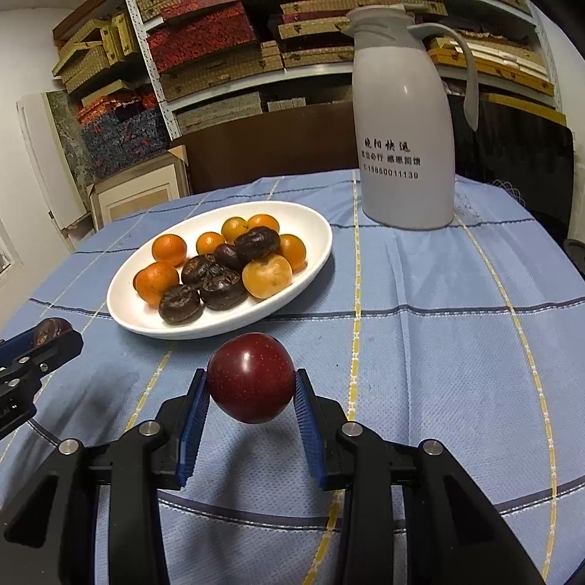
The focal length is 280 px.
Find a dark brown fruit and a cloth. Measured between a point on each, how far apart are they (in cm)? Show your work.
Dark brown fruit: pixel (181, 305), depth ≈ 24.1 cm
Cloth: pixel (443, 366), depth ≈ 16.0 cm
Offset in the image plane ≈ 20.4 cm
Depth offset = 24.1 − 16.0 = 8.1 cm
Total distance = √(offset in the image plane² + depth offset²) = √(20.4² + 8.1²) = 21.9 cm
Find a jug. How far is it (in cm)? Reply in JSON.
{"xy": [403, 127], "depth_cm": 22.6}
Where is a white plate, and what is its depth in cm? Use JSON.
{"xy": [128, 309], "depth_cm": 27.8}
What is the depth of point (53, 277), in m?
0.486
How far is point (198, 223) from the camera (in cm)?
39.2
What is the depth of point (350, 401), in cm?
16.5
